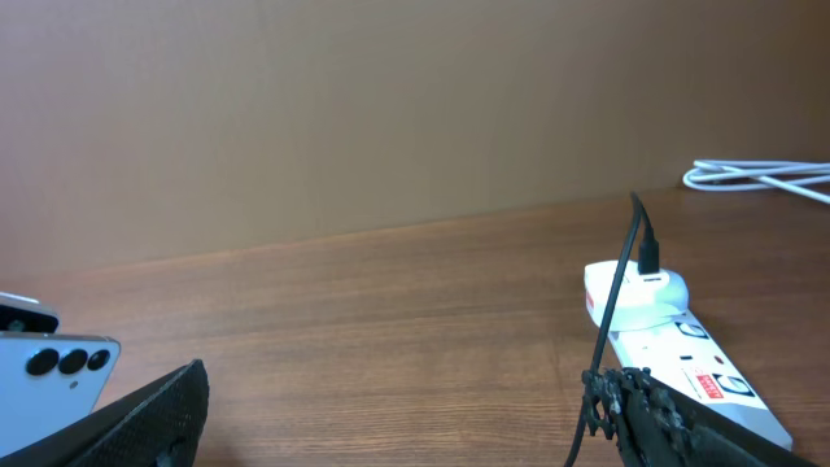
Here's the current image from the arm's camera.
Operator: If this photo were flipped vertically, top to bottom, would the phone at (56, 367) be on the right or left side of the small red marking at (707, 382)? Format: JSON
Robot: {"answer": "left"}
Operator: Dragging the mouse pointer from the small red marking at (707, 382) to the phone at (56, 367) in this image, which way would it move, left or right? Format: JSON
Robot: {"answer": "left"}
